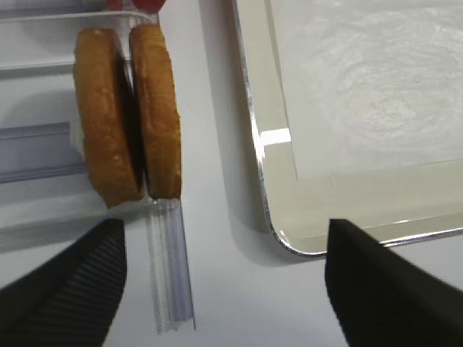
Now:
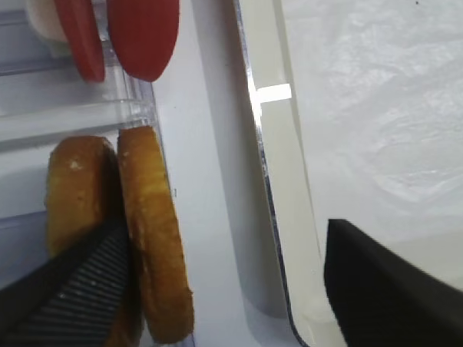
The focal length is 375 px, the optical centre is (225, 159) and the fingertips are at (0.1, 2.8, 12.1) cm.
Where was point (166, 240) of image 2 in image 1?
[162, 71]
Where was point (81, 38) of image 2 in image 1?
out of view
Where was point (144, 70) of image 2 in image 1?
[151, 2]
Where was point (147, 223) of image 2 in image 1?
[149, 60]
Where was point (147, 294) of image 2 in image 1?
[146, 113]
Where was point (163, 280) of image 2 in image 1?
[158, 100]
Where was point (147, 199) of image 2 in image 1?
[150, 47]
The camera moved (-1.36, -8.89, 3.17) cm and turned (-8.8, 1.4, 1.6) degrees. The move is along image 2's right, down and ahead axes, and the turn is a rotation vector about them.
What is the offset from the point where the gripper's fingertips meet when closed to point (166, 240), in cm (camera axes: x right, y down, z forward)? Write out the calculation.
Match in image 1: (162, 71)
Lens distortion: small
With the camera's turn undone = (162, 71) rotated by (8.8, -1.4, -1.6) degrees = (146, 9)
Shift in y = 9 - 240 = -231 px
Pixels from centre = 9 - 159 = -150 px
Depth = (focal length * move down - pixels from centre * move ahead) / shift = (375 * (-8.89) - (-150) * 3.17) / (-231) = (-3333.75 - (-475.5)) / (-231) = -2858.25 / (-231) = 12.4 cm
Right of the camera = (x - centre x) * depth / focal length = (166 - 225) * 12.4 / 375 = -2.0 cm
Down from the camera = (y - centre y) * depth / focal length = (240 - 159) * 12.4 / 375 = 2.7 cm
Offset = (right, down, depth) - fingertips = (-2.0, 2.7, 12.4) - (0.1, 2.8, 12.1) = (-2.1, -0.1, 0.3) cm
Between the fingers? maybe
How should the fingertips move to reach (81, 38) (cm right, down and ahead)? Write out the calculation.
Match in image 1: out of view, so can't triangulate
Depth by eye ~ 15.8 cm
Right of the camera = (x - centre x) * depth / focal length = (81 - 225) * 15.8 / 375 = -6.1 cm
Down from the camera = (y - centre y) * depth / focal length = (38 - 159) * 15.8 / 375 = -5.1 cm
Offset = (right, down, depth) - fingertips = (-6.1, -5.1, 15.8) - (0.1, 2.8, 12.1) = (-6.2, -7.9, 3.7) cm
Between the fingers? no
